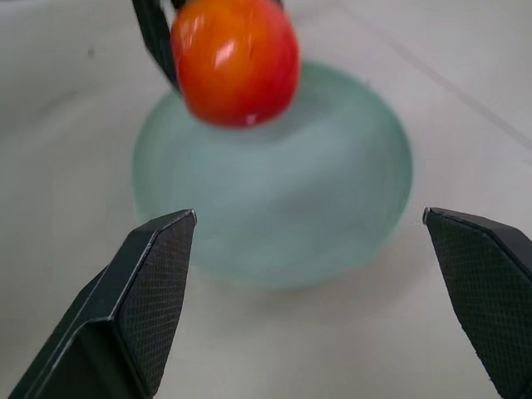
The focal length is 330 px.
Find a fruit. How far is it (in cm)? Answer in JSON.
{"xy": [235, 47], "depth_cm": 13.8}
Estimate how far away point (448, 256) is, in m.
0.090
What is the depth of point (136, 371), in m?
0.063
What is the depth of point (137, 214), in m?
0.212
